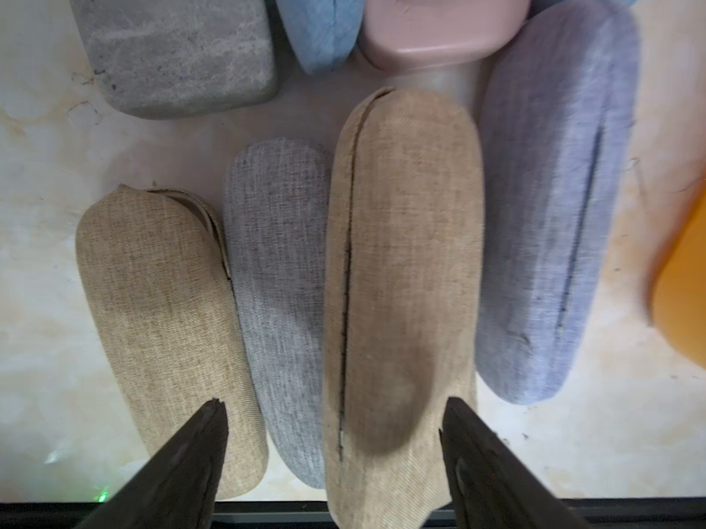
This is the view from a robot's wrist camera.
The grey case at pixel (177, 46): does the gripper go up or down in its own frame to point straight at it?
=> up
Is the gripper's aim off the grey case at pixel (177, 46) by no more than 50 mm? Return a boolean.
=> false
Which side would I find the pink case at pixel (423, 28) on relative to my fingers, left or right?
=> right
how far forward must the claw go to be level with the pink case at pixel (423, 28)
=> 7.2 cm
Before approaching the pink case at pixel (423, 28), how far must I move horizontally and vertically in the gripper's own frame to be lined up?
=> right 3.5 cm, up 10.7 cm
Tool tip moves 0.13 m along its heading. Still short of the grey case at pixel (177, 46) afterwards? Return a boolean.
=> false
